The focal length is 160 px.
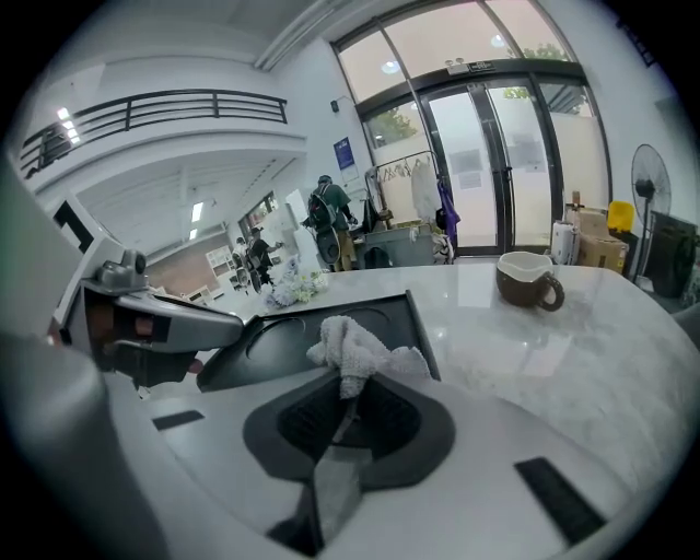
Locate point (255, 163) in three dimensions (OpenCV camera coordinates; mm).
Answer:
(-1921, -2410, 2555)

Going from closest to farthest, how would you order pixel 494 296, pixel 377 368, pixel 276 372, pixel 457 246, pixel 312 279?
pixel 377 368
pixel 276 372
pixel 494 296
pixel 312 279
pixel 457 246

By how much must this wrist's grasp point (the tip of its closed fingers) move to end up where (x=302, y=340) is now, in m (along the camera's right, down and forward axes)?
(-0.051, 0.011, 0.076)

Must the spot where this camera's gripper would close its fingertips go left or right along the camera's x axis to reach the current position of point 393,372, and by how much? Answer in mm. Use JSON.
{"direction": "right", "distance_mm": 29}

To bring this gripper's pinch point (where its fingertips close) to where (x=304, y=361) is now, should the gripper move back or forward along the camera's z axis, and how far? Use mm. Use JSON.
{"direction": "forward", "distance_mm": 45}

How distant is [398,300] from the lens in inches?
7.91

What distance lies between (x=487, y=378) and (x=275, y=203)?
4.400 metres

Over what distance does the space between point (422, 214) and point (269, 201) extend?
3.514 m

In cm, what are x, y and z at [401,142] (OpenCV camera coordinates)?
(70.7, -205.6, 189.7)

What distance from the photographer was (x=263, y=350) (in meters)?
0.179

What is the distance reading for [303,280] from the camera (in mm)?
415

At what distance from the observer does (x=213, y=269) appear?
411.7 cm

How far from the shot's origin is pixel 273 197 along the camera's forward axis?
11.180 ft

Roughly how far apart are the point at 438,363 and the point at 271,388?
0.612 ft

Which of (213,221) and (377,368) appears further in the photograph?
(213,221)

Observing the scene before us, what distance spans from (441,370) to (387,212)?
7.858 ft

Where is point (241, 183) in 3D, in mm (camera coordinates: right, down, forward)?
(-2573, -2363, 3039)

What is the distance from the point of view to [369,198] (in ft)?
7.439

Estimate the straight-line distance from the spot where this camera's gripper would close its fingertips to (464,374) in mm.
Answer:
147

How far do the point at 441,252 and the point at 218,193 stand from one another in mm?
4652

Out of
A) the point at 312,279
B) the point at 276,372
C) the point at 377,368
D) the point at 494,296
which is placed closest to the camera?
the point at 377,368

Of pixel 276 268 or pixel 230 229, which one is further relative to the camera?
pixel 230 229

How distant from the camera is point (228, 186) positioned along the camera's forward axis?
2.869m

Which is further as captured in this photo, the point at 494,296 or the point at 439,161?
the point at 439,161

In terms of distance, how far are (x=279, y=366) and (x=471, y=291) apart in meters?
0.344

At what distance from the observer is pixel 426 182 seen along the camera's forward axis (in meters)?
1.752

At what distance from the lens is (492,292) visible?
0.259 m
